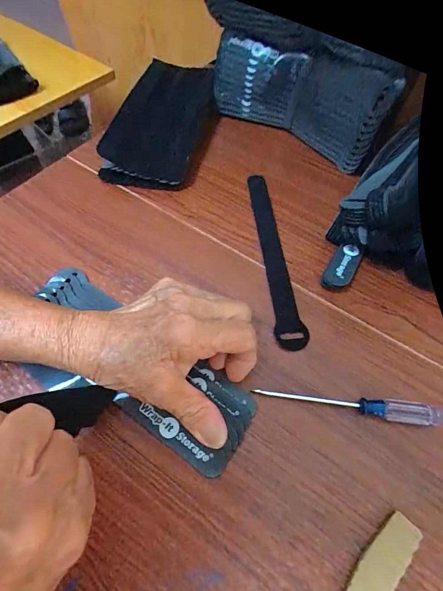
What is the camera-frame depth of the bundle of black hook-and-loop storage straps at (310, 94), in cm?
34.3
